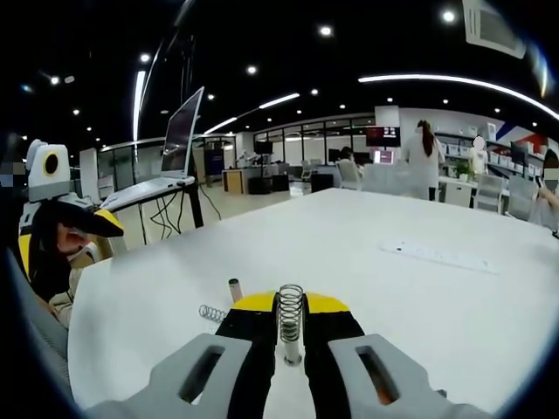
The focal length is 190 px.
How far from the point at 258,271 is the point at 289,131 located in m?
6.050

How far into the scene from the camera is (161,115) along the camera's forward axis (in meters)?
3.878

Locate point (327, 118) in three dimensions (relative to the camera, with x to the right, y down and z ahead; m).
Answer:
(1.340, -3.111, 5.386)

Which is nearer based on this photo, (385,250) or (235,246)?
(385,250)

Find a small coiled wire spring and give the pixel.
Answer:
(292, 317)

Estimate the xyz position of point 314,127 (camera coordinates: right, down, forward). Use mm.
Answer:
(911, -2794, 5549)

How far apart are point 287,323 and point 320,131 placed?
6.207 meters

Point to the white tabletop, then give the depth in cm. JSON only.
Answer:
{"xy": [393, 288], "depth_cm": 22.1}

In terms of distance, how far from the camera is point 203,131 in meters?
5.135

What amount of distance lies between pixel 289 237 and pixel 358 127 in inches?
240.26

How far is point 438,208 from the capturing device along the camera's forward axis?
1.956ft

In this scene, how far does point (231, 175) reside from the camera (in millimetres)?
5267

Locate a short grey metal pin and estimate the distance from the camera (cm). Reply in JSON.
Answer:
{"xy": [292, 353], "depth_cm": 12.6}

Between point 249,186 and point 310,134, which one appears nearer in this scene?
point 249,186

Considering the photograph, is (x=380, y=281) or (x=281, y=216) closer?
(x=380, y=281)

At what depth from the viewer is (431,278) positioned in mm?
220

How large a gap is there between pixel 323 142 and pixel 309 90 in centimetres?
196.3

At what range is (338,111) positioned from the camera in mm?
5263

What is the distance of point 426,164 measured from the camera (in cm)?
165.6

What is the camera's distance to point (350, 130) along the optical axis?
535.2 centimetres
